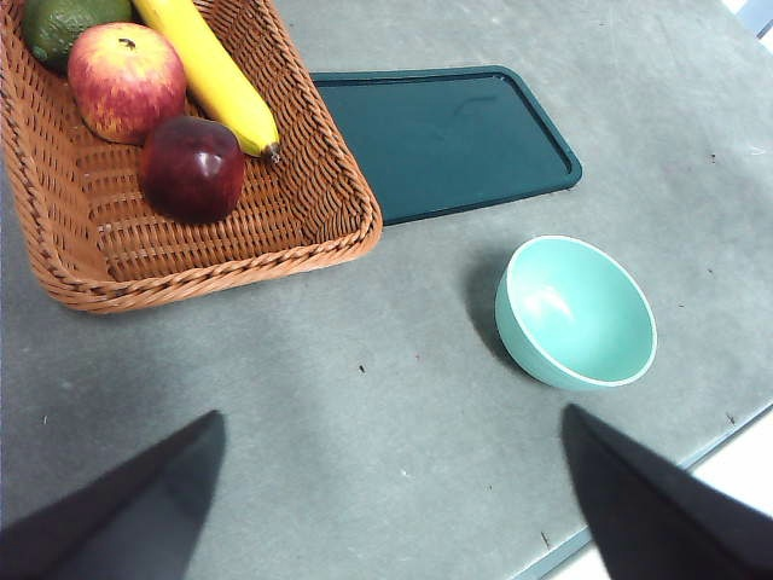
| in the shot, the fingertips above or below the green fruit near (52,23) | Below |
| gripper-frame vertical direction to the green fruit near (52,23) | Up |
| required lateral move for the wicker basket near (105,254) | Left |
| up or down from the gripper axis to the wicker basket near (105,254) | Down |
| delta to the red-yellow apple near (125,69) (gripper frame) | Left 16.2cm, up 8.0cm, forward 24.9cm |
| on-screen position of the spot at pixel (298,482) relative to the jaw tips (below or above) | Below |
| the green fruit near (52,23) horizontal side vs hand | Left |
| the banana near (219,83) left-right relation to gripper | Left |
